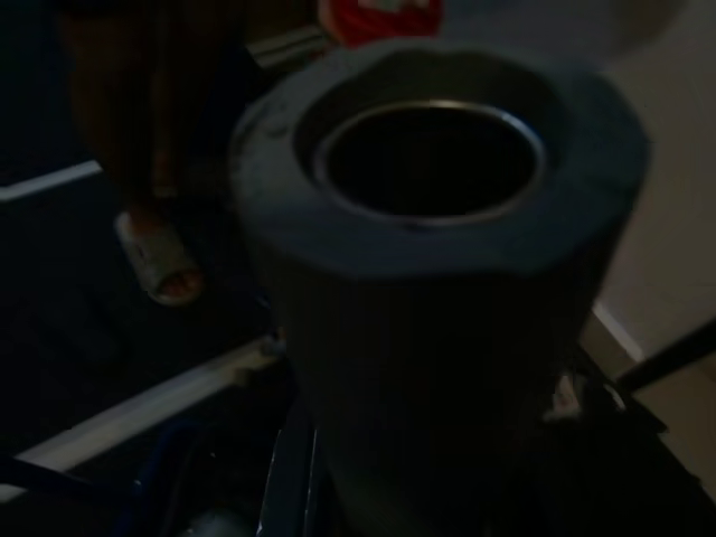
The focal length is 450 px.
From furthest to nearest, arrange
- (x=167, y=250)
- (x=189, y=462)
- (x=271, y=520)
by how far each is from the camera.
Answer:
(x=167, y=250), (x=189, y=462), (x=271, y=520)

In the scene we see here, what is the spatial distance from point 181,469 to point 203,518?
0.230 feet

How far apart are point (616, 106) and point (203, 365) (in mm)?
781

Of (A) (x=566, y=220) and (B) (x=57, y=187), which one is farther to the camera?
(B) (x=57, y=187)

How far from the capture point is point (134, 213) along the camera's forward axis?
846mm

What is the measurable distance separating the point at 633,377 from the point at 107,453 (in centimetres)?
78.0

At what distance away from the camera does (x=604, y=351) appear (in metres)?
0.666

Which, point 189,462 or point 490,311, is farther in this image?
point 189,462

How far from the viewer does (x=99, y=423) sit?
27.55 inches

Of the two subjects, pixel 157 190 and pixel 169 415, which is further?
pixel 157 190

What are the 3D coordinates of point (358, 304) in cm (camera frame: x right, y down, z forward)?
(0.0, 0.4, 4.2)

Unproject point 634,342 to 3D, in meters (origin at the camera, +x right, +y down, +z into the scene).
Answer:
(0.385, 0.115, 0.628)

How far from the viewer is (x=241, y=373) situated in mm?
740

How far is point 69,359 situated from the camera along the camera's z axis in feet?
2.462

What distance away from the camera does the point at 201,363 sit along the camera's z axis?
75.1cm

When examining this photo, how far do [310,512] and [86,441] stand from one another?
782 millimetres

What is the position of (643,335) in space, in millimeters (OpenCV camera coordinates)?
(388, 102, 613)

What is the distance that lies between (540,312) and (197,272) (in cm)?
84.9

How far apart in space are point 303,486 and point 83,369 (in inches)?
32.49

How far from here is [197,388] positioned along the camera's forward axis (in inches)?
28.72

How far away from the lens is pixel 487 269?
1.56 inches

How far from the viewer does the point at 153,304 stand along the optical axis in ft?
2.635

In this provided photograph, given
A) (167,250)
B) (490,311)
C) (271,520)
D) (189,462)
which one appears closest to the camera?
(490,311)
